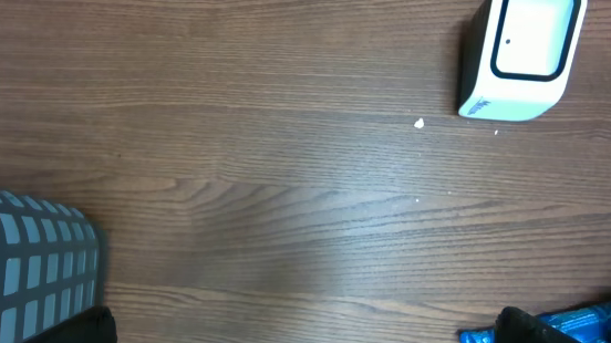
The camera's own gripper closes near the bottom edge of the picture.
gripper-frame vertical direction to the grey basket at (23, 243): down
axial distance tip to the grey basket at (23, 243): 15 cm
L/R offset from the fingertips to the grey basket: 20 cm to the left
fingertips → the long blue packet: 42 cm
